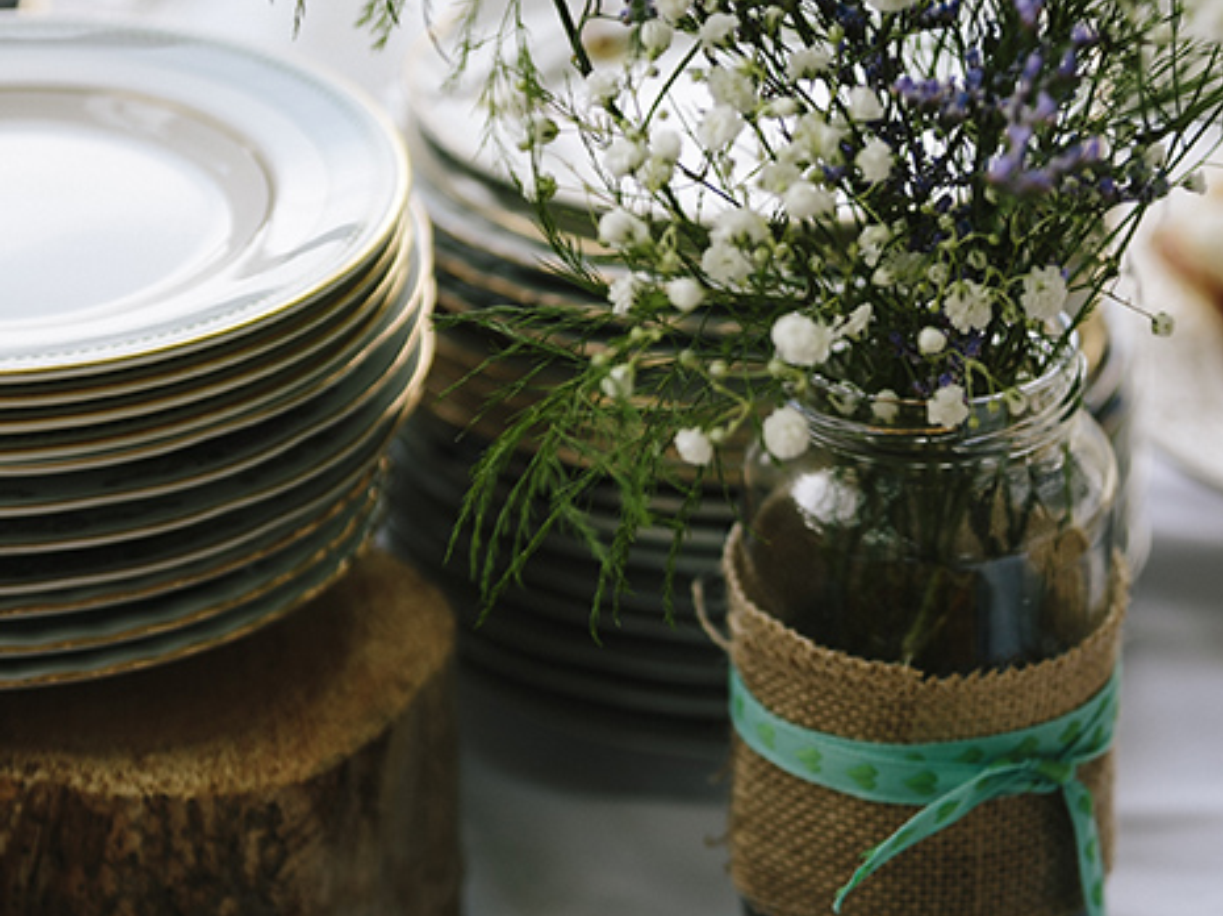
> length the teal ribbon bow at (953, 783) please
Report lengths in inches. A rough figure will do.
4
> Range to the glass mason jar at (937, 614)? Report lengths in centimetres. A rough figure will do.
89
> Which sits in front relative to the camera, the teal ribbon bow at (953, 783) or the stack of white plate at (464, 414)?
teal ribbon bow
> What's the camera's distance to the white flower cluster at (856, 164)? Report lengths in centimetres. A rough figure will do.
81
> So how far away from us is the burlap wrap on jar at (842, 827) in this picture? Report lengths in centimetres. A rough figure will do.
91
